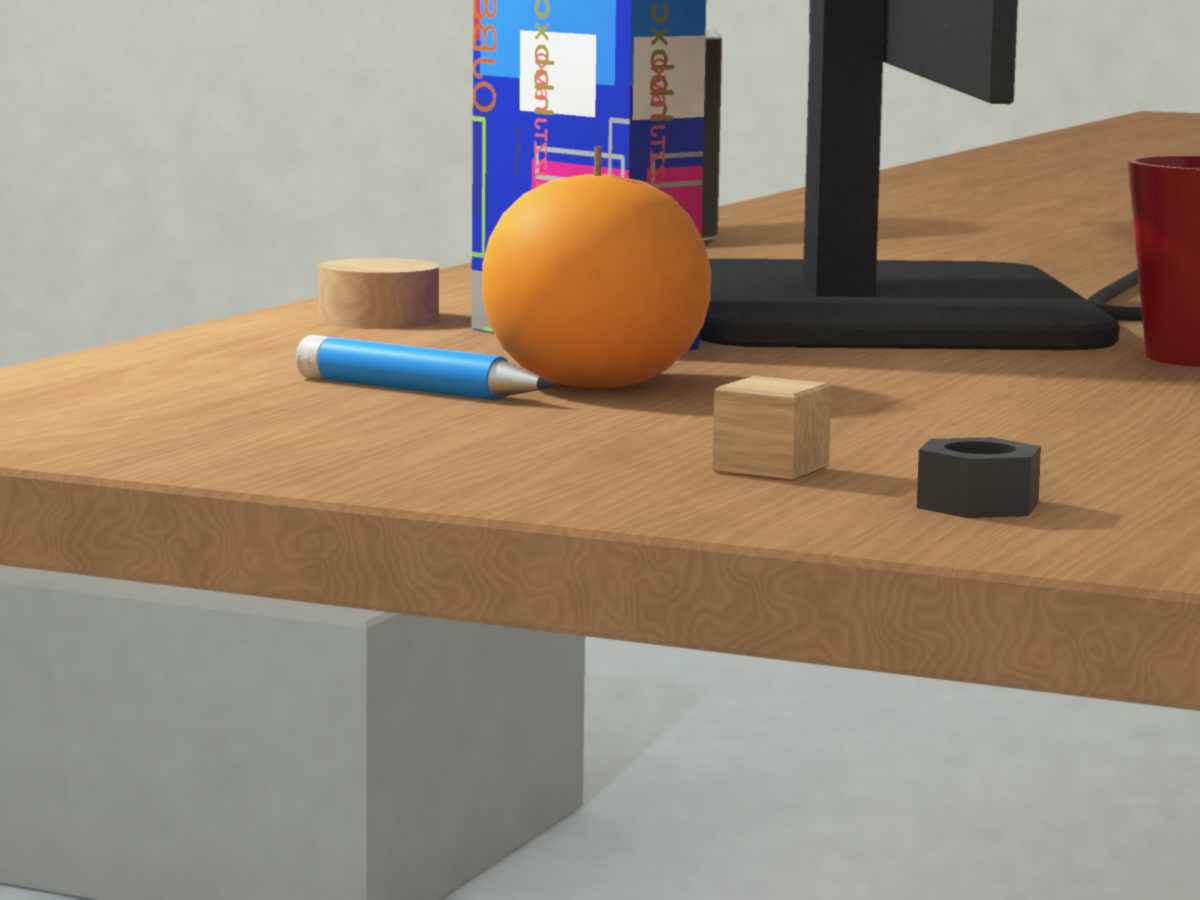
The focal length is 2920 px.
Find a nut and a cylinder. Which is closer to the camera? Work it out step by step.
Nut: at (978, 477), depth ~ 81.7 cm
Cylinder: at (378, 293), depth ~ 117.2 cm
Depths: 81.7 < 117.2
Closer: nut
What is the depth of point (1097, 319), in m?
1.160
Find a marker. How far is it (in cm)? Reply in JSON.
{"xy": [414, 368], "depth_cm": 101.4}
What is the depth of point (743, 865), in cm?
249.4
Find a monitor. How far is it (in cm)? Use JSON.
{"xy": [849, 204], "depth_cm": 121.2}
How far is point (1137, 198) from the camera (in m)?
1.109
